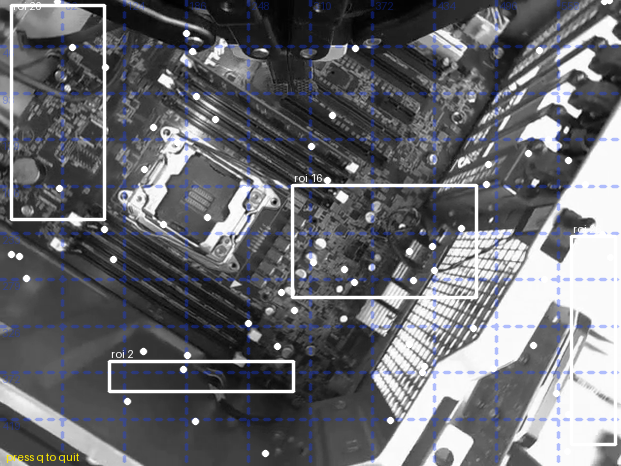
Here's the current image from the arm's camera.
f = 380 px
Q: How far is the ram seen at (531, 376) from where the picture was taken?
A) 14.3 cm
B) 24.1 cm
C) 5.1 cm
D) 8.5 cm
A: B
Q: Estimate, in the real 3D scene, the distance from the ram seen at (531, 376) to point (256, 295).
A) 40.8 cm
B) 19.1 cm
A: B
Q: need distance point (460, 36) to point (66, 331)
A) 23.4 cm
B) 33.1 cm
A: B
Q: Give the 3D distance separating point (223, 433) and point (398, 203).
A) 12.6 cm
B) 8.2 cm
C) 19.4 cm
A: C
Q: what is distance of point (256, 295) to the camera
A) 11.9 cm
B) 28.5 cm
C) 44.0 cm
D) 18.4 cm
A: B
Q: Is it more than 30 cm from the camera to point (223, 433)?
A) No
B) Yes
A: A
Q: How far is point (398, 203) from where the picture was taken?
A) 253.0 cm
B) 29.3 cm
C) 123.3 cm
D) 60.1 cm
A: B
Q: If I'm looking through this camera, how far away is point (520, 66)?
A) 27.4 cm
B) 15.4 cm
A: A
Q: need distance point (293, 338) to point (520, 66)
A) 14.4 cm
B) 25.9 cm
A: B
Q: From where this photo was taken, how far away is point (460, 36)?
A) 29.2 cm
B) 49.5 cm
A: A
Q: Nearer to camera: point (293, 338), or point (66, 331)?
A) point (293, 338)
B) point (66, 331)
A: B
